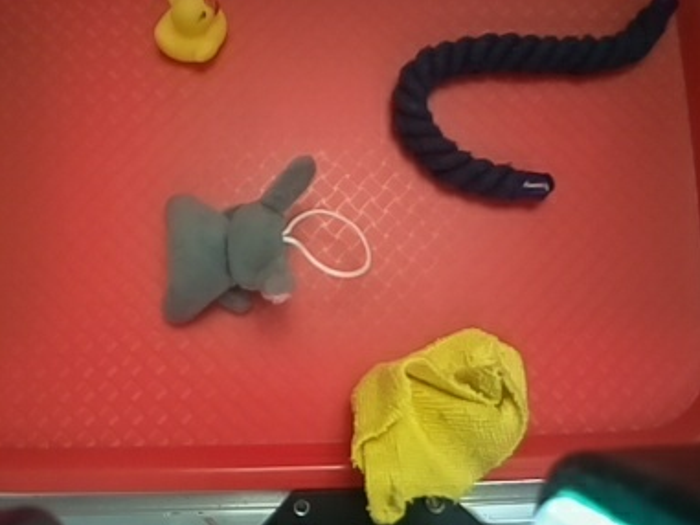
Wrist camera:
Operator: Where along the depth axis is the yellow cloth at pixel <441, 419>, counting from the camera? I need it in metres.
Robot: I'd estimate 0.242 m.
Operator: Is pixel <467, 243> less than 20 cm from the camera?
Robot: No.
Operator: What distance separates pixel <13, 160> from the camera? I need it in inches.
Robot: It's about 11.5 in away.
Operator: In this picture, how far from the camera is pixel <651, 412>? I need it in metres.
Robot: Approximately 0.291 m.
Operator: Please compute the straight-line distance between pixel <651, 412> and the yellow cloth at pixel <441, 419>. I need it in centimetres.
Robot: Approximately 12.0 cm.
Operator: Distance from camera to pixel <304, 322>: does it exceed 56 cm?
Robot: No.
